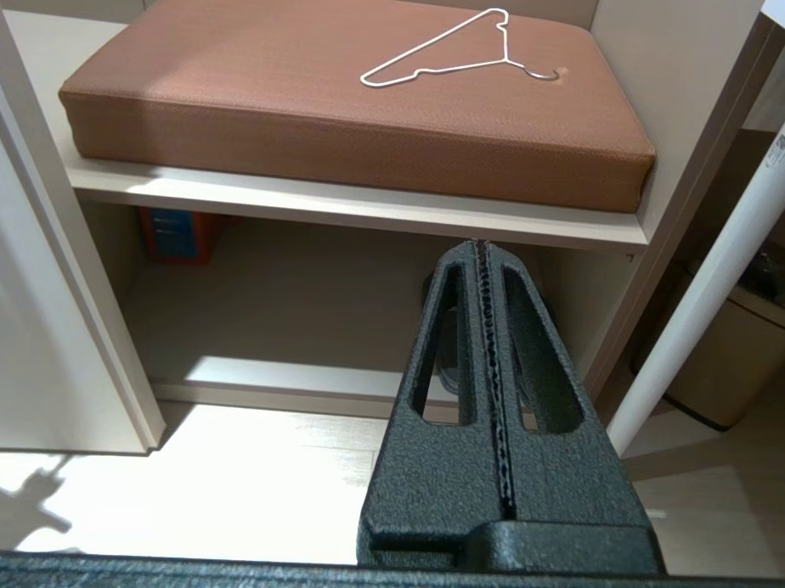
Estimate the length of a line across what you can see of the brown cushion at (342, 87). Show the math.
Actual size: about 66.0 cm
Endpoints: (86, 61), (636, 117)
Size in the image = sqrt((636 - 86)^2 + (117 - 61)^2) = 553 px
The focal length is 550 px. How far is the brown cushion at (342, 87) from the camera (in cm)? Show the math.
Distance from the camera = focal length * actual size / size in the image = 550 * 66.0 / 553 = 65.6 cm
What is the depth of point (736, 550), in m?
0.806
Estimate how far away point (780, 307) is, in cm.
78.1
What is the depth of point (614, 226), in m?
0.659
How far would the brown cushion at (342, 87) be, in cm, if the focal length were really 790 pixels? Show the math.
Distance from the camera = focal length * actual size / size in the image = 790 * 66.0 / 553 = 94.3 cm
